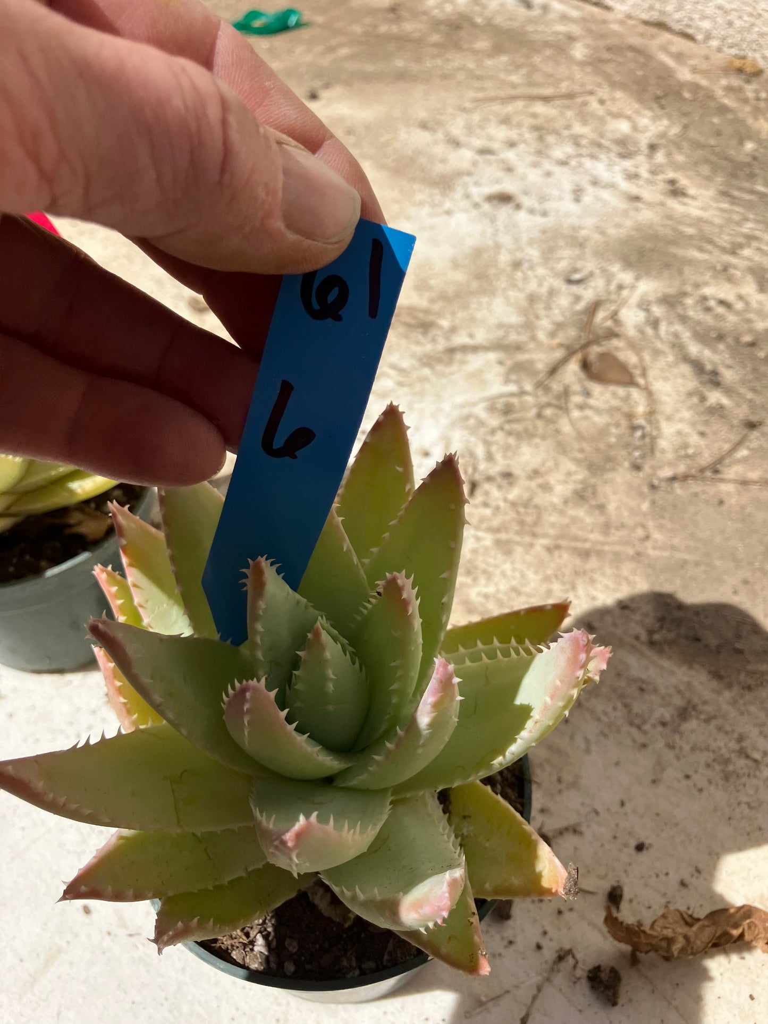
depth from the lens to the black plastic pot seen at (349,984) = 25.8 cm
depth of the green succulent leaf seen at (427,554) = 24.9 cm
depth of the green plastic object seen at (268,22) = 61.0 cm
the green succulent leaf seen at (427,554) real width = 1.8 cm
